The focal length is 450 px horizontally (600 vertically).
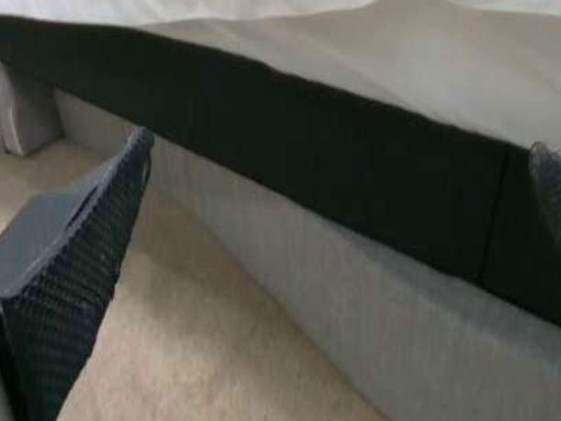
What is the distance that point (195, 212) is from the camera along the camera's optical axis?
2.548ft

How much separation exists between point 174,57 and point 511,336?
44.4 cm

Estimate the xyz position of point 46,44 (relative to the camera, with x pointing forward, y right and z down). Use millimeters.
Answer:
(727, -374, -200)

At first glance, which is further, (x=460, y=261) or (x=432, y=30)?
(x=460, y=261)

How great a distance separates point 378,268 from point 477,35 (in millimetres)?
230

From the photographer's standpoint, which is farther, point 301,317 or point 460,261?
point 301,317

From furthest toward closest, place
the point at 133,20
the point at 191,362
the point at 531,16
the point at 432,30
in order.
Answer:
the point at 191,362 > the point at 133,20 > the point at 432,30 > the point at 531,16

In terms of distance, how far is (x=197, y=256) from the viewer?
73.8cm

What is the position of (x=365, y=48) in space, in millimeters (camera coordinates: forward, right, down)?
(374, 73, -104)

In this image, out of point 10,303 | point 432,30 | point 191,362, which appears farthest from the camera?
point 191,362

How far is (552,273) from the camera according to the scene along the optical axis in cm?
38.2

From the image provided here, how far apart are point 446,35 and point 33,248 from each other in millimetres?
305

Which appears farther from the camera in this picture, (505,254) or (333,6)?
(505,254)

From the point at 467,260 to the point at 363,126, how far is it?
0.140m

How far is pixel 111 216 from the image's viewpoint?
104mm

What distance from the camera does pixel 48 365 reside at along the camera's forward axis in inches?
3.38

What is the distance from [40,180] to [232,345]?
0.516 metres

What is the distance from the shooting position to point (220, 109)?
549mm

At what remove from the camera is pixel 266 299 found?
0.671m

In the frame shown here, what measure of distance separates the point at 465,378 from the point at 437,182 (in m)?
0.156

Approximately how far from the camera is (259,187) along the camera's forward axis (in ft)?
1.995

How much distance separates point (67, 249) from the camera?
8.7 cm

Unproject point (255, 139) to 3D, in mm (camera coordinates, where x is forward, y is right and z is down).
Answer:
(532, -29, -63)
